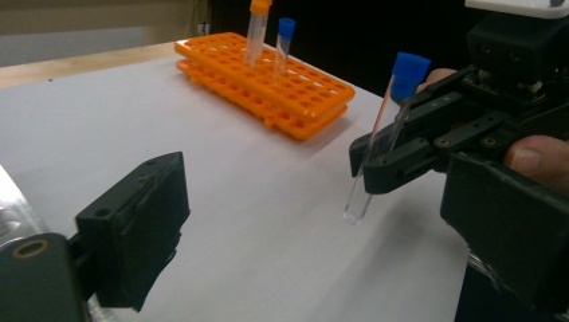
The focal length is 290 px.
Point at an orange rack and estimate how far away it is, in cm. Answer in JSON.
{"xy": [297, 105], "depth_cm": 33.9}
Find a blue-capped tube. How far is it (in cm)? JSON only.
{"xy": [411, 65], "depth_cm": 14.5}
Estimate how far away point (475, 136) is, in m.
0.162
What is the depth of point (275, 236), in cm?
25.1
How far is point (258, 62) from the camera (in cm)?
41.8
